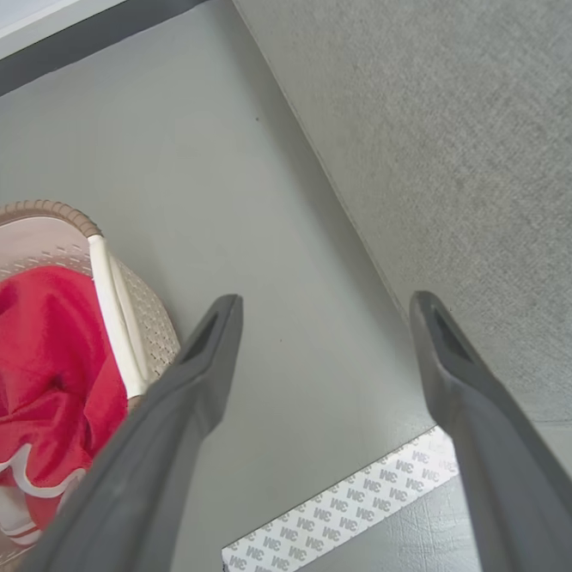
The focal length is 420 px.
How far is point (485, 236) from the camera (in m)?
0.153
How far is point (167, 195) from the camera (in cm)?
46.6
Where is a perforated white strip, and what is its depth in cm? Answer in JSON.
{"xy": [414, 470], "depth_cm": 36.3}
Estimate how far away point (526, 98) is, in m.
0.121
